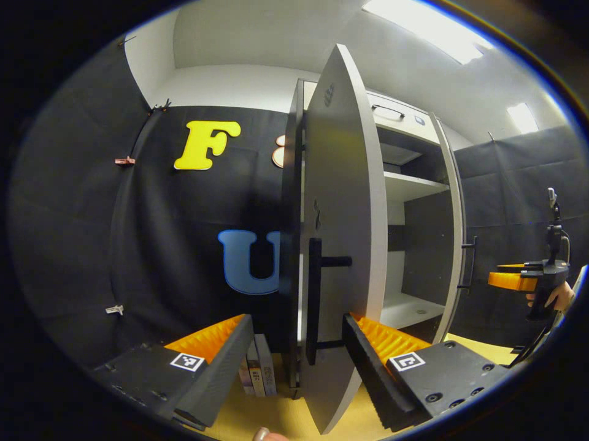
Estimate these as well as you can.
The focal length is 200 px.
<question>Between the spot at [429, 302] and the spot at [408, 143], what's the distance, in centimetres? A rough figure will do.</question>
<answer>64</answer>
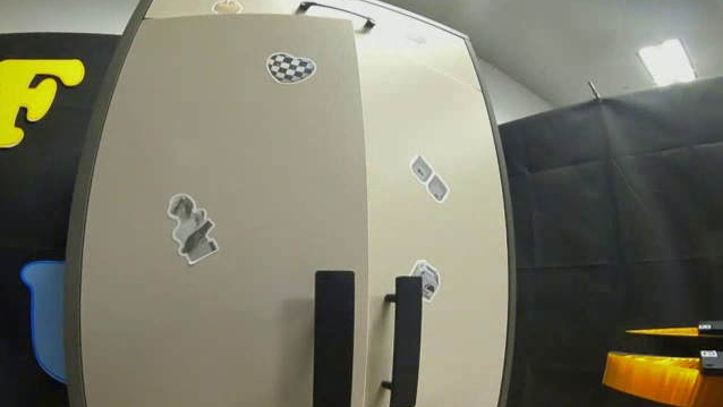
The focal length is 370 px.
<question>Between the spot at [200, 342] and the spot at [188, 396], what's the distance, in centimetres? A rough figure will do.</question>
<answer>5</answer>
